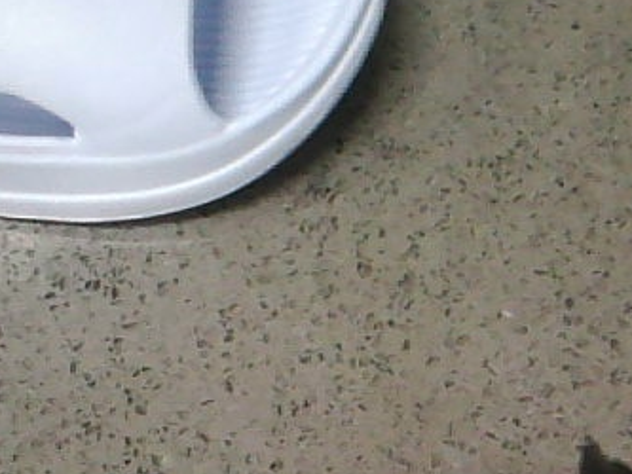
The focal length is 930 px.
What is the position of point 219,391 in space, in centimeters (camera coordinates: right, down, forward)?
(-2.3, 3.7, 22.6)

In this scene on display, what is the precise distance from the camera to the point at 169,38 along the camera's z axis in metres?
0.227

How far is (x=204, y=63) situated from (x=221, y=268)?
0.169 ft

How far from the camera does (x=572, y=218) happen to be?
24.4 cm

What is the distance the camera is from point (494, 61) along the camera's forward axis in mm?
270

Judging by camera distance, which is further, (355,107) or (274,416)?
(355,107)

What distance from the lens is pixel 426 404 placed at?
0.727 ft

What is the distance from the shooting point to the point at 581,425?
21.8cm

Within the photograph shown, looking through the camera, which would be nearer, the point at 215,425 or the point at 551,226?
the point at 215,425

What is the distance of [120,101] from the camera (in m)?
0.226

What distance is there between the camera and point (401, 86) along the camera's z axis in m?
0.267

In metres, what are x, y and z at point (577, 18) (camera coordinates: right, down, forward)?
(0.077, -0.064, 0.276)

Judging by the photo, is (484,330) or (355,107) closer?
(484,330)

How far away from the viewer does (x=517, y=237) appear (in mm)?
242

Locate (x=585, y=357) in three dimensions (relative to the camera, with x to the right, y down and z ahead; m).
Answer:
(0.066, 0.029, 0.226)

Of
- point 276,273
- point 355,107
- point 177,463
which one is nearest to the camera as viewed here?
point 177,463

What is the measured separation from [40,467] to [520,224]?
0.133 metres

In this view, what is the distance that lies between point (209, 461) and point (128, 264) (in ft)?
0.189

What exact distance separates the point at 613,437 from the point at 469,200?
0.072 metres

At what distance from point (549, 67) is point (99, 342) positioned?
146 mm

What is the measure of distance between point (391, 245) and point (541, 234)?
1.55 inches

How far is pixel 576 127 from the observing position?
258mm

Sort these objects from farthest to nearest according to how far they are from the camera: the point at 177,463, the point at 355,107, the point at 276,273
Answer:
the point at 355,107 > the point at 276,273 > the point at 177,463
